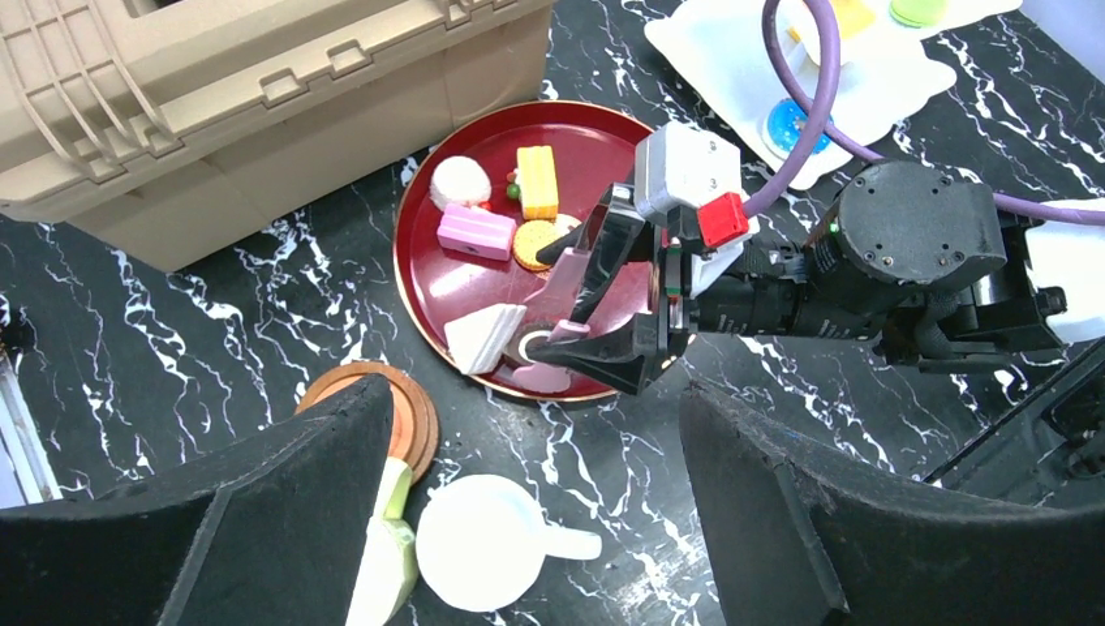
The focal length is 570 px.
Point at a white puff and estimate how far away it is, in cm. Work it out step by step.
Location: (458, 181)
Opposite edges: (430, 185), (488, 177)
Size in pixels = √((488 - 430)² + (185 - 177)²) = 59 px
Real size ≈ 5.5 cm
Distance = focal length × real size / size in pixels = 570 × 5.5 / 59 = 53.1 cm
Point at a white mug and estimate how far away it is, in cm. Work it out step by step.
Location: (489, 540)
Opposite edges: (467, 476), (528, 589)
Size in pixels = √((528 - 467)² + (589 - 476)²) = 128 px
Real size ≈ 8.4 cm
Distance = focal length × real size / size in pixels = 570 × 8.4 / 128 = 37.4 cm
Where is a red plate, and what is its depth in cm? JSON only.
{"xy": [454, 283], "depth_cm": 52.6}
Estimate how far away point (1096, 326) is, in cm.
27.1
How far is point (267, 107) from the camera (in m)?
0.382
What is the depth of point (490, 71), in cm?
50.7
